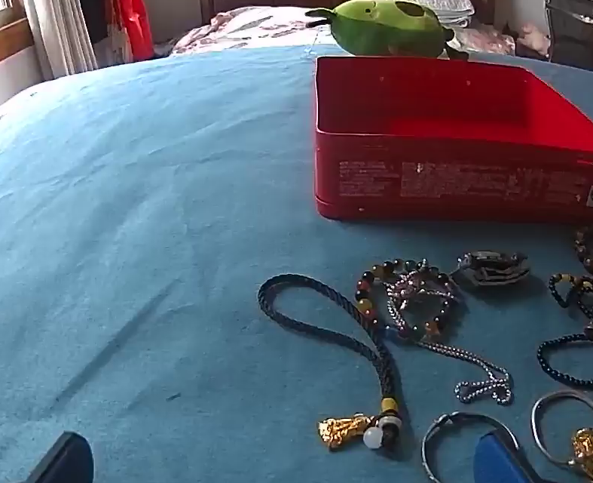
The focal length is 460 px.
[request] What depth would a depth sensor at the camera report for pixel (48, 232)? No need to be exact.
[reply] 36cm
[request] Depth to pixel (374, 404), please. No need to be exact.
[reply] 22cm
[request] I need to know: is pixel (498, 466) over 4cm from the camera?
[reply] yes
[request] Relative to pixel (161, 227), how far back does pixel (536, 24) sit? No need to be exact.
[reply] 219cm
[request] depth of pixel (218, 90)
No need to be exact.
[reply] 62cm
